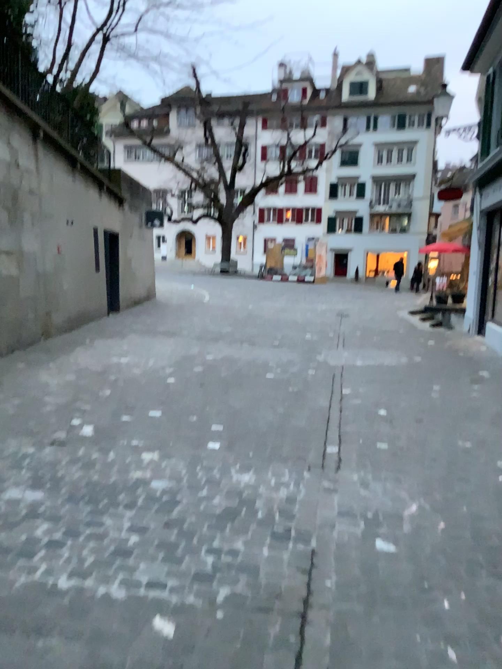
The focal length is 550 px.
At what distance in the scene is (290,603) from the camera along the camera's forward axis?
216 cm

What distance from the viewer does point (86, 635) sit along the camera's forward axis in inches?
75.3

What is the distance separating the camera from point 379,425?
4.61m

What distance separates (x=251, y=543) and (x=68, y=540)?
84 cm

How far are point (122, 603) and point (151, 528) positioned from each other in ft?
2.00

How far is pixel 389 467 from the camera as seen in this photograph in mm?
3664

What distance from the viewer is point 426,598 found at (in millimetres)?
2193

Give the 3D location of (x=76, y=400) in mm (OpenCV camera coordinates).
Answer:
(-1540, 643, 4891)

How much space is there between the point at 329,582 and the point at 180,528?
31.1 inches

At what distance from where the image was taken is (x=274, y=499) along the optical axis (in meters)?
3.12

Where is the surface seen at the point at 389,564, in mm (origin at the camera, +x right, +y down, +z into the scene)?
(618, 1051, 2449)

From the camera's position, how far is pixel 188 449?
3.86 metres

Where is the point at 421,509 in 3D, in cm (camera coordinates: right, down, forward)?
(93, 99, 300)

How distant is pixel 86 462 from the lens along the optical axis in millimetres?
3494

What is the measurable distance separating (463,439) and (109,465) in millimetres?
2597

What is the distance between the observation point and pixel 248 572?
2.36m
